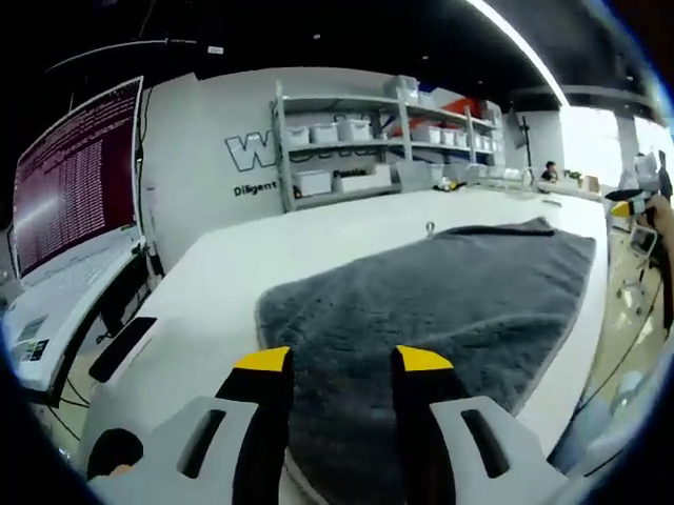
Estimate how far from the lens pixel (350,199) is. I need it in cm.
282.1 cm.

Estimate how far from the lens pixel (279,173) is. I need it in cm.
254.9 cm.

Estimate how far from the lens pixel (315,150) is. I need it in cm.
267.2 cm.

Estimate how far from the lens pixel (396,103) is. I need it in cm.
231.3 cm.

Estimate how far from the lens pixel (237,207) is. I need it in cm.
245.8 cm.

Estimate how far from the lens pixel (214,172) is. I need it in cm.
220.8 cm.

